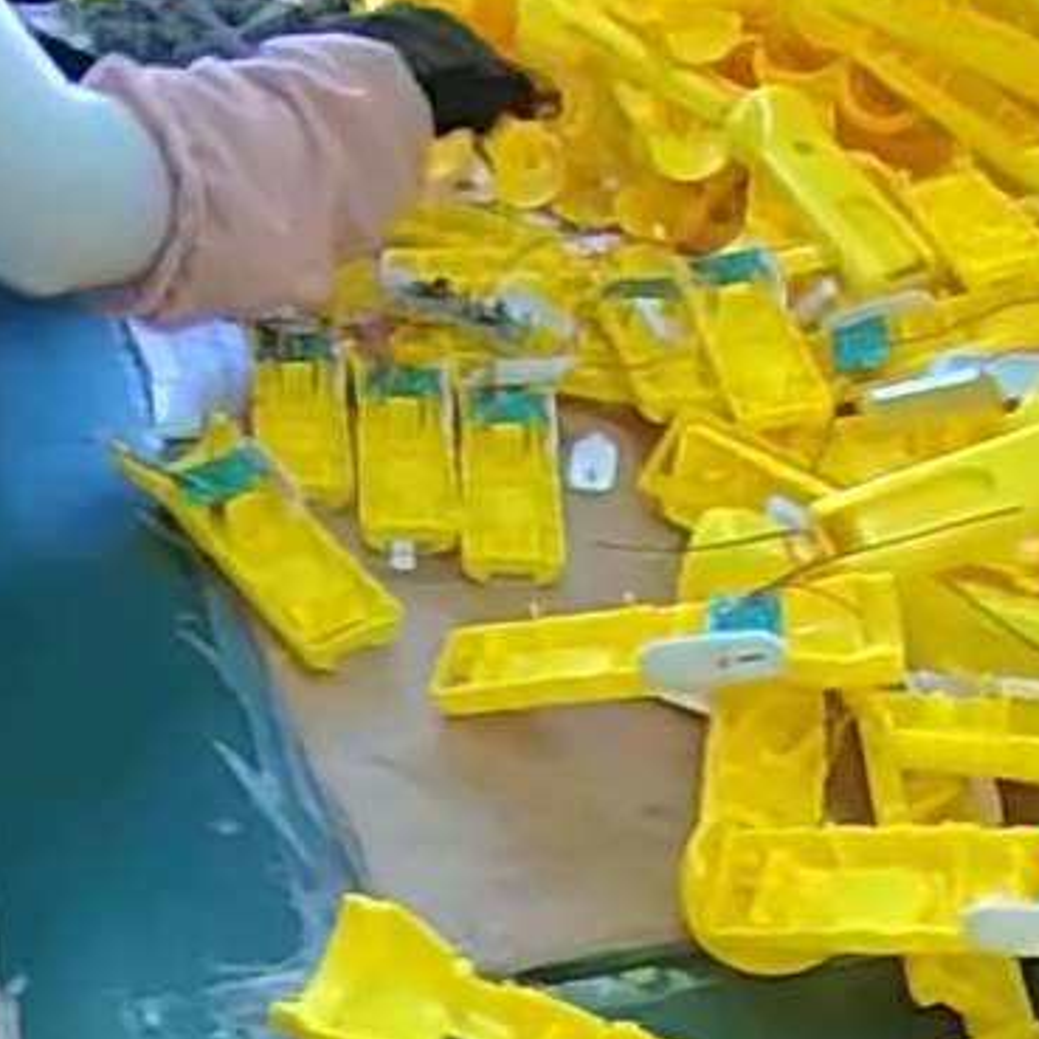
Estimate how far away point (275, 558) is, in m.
0.686
